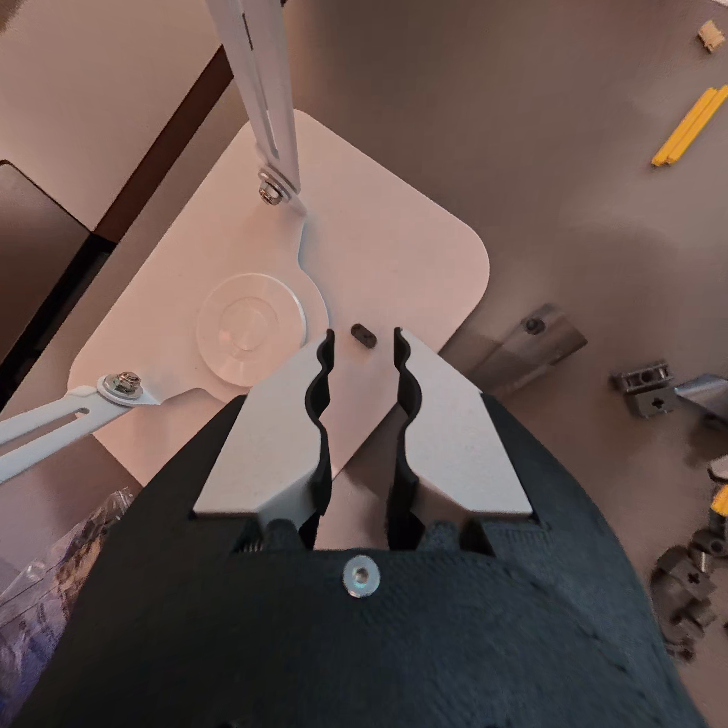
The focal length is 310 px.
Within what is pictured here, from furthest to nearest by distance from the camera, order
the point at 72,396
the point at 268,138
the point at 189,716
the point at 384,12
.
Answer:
the point at 384,12
the point at 72,396
the point at 268,138
the point at 189,716

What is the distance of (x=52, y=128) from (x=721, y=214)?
38.9 cm

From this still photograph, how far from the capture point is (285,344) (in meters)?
0.161

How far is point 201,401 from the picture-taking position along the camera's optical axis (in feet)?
0.578

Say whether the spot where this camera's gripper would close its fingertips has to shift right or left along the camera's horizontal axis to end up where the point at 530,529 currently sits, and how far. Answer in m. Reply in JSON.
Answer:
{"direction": "right", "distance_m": 0.032}

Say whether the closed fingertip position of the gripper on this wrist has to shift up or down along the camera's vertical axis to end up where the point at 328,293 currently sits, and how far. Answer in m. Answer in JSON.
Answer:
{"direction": "up", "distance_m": 0.023}

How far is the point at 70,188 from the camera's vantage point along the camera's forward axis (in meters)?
0.199

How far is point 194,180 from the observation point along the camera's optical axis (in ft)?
0.609

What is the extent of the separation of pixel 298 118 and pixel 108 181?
130 millimetres

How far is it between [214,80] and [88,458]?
0.245 meters

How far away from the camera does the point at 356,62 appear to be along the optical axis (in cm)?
17.3

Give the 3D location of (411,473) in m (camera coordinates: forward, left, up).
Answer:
(0.070, -0.011, -0.025)

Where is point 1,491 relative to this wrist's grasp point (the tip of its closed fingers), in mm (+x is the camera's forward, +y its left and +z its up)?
(47, 235, -98)

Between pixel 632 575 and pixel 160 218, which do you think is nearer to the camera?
pixel 632 575

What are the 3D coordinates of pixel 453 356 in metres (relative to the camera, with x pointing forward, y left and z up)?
(0.160, -0.047, 0.004)

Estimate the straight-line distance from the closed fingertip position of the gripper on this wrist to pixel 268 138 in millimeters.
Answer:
87

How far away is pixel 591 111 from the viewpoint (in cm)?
15.3

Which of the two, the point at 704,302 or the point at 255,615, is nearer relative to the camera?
the point at 255,615

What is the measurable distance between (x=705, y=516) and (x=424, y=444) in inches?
6.37

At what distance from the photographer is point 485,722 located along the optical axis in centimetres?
3.6

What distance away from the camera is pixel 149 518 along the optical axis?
0.061 metres

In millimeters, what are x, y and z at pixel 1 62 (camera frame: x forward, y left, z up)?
(211, 250, 208)

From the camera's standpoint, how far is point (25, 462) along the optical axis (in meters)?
0.105

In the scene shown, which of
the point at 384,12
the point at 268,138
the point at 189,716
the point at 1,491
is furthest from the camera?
the point at 1,491

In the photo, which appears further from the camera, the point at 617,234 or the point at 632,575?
the point at 617,234

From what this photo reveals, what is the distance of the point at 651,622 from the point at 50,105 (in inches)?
14.39

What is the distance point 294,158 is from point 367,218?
0.053 m
